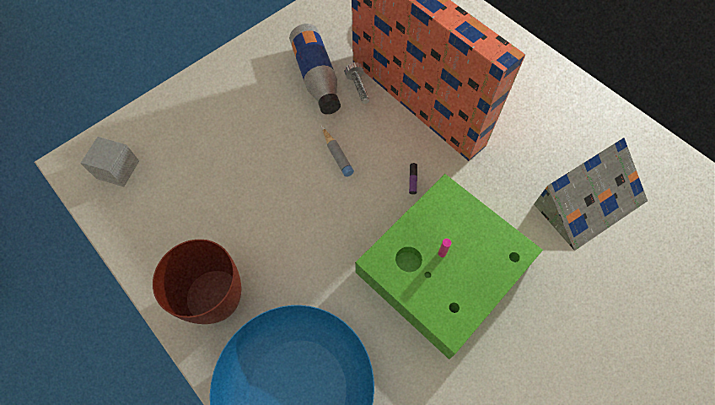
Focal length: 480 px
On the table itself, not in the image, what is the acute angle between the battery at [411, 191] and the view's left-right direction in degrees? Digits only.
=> 86
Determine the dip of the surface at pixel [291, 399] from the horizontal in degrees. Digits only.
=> 0
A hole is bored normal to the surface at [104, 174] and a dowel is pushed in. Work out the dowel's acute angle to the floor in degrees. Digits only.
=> 0
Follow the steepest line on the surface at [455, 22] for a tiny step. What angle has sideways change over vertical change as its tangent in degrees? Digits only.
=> 90
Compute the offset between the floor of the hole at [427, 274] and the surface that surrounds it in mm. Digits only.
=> 6
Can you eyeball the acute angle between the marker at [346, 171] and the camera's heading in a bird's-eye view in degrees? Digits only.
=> 27
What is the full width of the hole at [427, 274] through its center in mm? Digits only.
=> 8
